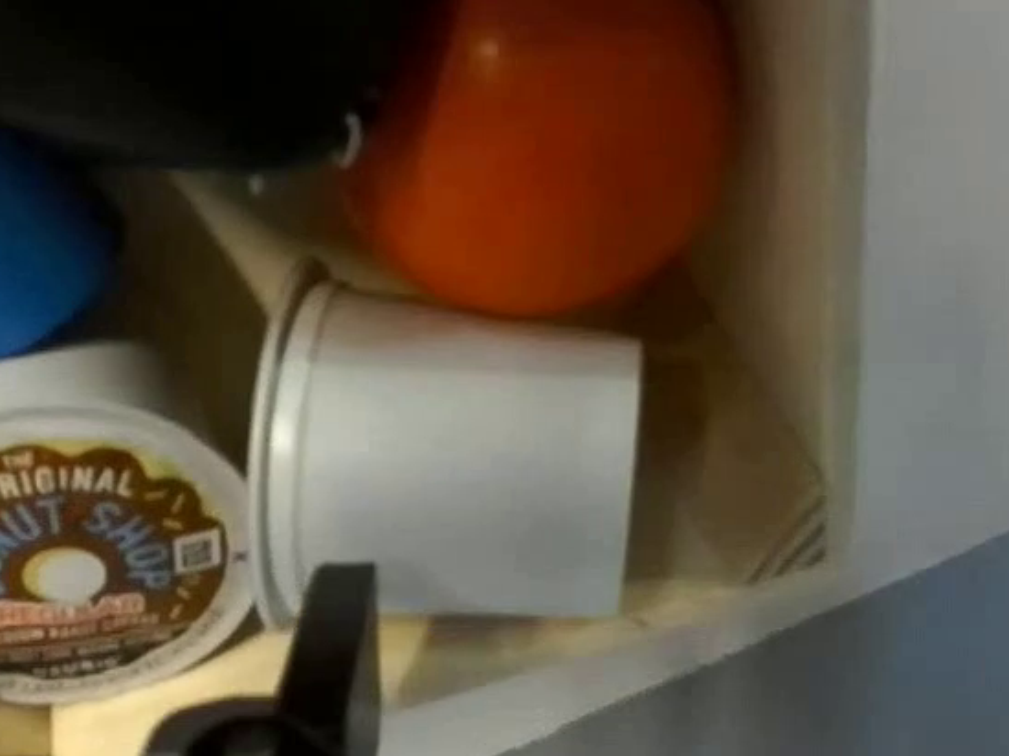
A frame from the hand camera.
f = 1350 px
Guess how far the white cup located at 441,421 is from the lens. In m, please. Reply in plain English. The white cup located at 441,421 is at a depth of 0.166 meters.
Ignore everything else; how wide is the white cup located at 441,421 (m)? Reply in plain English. Side to side, the width of the white cup located at 441,421 is about 0.047 meters.
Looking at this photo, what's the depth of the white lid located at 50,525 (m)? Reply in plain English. Measured from the camera, the white lid located at 50,525 is 0.165 meters away.
